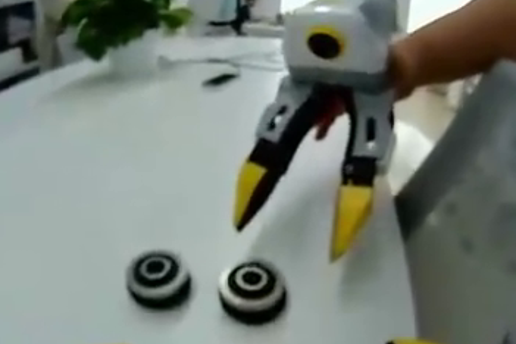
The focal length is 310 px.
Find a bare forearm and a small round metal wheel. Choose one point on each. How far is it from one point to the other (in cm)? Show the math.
Bare forearm: pixel (424, 56), depth: about 24.1 cm
Small round metal wheel: pixel (252, 290), depth: about 18.5 cm
Offset in the image plane: about 24.9 cm
Depth offset = 24.1 - 18.5 = 5.6 cm
Total distance = sqrt(offset in the image plane^2 + depth offset^2) = sqrt(24.9^2 + 5.6^2) = 25.5 cm
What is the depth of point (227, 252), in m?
0.239
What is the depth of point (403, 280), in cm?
21.9
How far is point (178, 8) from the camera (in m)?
0.673
